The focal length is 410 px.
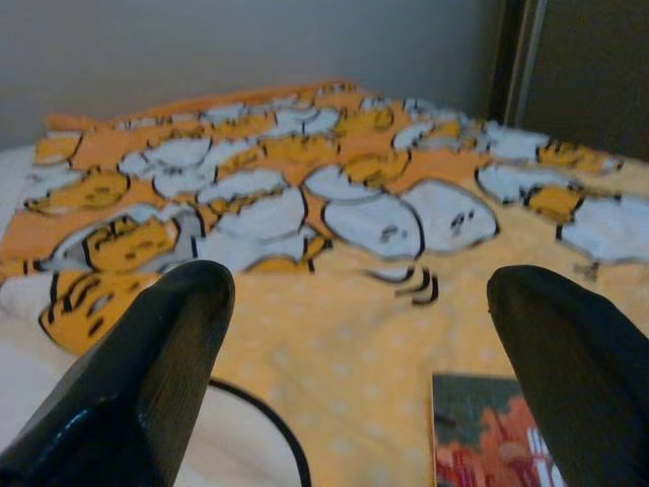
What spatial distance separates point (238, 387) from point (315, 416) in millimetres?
55

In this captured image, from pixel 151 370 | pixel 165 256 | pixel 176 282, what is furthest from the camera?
pixel 165 256

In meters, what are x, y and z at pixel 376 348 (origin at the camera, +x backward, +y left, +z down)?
(-0.302, -0.034, 0.075)

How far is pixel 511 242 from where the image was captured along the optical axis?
42.8 centimetres

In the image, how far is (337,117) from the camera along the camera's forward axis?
829 millimetres

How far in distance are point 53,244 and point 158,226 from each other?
11.9 cm

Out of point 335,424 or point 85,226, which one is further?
point 85,226

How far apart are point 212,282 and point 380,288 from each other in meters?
0.272

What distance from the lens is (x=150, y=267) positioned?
1.413 ft

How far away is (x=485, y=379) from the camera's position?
27.4 centimetres

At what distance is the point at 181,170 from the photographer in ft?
2.151

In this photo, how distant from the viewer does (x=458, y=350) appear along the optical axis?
298mm

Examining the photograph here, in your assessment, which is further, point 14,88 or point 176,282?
point 14,88

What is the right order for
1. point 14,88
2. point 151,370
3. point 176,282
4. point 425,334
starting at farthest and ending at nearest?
1. point 14,88
2. point 425,334
3. point 176,282
4. point 151,370

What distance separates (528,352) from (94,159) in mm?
793

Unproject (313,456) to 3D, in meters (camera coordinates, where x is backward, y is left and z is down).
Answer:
(-0.236, 0.010, 0.121)

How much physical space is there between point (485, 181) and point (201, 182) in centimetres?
40.2

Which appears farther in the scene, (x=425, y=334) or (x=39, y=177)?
(x=39, y=177)

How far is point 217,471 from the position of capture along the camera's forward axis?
260 mm

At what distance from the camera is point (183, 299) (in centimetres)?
7.6

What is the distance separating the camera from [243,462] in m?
0.251

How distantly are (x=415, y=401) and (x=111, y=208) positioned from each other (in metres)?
0.480

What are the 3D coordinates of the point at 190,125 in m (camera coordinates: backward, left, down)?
(-0.834, 0.287, -0.245)
